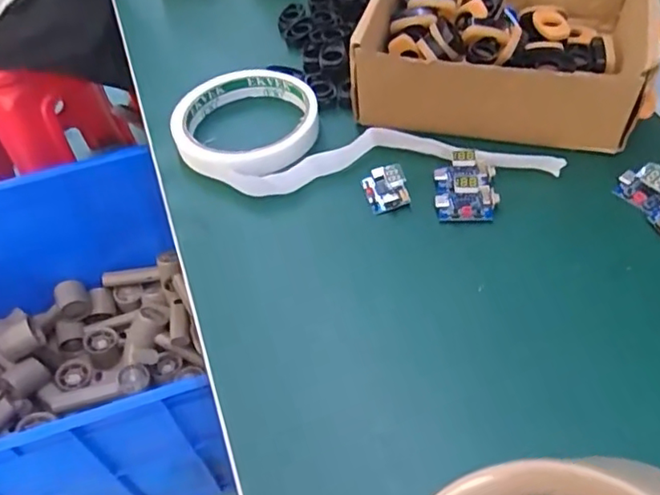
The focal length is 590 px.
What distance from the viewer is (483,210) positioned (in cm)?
31.8

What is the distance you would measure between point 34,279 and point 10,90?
317 millimetres

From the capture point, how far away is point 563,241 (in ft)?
1.002

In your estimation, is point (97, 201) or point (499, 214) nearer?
point (499, 214)

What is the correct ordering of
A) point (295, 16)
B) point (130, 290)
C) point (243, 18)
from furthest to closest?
1. point (130, 290)
2. point (243, 18)
3. point (295, 16)

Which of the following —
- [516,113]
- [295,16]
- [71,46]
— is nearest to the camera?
[516,113]

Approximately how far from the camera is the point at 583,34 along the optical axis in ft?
1.345

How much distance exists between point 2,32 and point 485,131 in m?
0.834

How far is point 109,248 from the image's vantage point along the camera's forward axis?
3.443 ft

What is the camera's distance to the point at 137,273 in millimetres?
1099

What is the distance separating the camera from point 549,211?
0.321 metres

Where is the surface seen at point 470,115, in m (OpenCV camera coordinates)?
(0.082, -0.076, 0.344)

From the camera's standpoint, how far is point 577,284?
0.288 metres

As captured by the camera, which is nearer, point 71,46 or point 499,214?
point 499,214

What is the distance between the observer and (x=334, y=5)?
46.4 cm

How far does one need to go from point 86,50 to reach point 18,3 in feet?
0.339

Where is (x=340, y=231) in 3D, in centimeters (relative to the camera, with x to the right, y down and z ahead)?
(0.6, -0.9, 33.5)

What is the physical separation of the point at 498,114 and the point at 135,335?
2.756 ft

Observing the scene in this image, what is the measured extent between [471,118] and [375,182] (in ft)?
0.222

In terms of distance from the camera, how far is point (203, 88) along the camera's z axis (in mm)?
398

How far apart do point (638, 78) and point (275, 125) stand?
0.224 m

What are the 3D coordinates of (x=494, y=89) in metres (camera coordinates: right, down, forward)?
(0.090, -0.087, 0.325)

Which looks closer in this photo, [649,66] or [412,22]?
[649,66]
